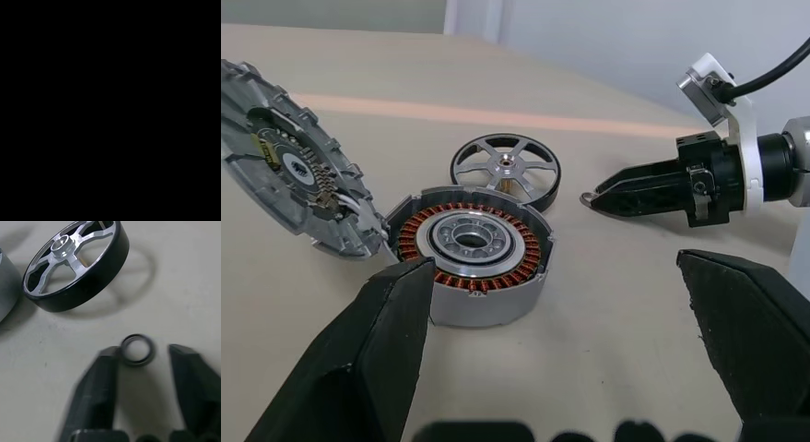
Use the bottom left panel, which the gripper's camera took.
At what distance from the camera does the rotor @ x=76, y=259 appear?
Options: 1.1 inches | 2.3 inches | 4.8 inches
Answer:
4.8 inches
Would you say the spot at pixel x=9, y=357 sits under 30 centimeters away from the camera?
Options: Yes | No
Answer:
Yes
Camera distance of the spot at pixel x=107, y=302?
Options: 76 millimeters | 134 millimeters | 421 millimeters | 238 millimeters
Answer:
134 millimeters
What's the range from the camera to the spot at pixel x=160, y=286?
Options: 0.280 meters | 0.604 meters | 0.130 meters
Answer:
0.130 meters
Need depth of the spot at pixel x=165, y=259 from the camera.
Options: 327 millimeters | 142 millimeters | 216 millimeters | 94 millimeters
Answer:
142 millimeters
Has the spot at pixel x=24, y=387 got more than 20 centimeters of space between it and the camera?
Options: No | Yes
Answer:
No
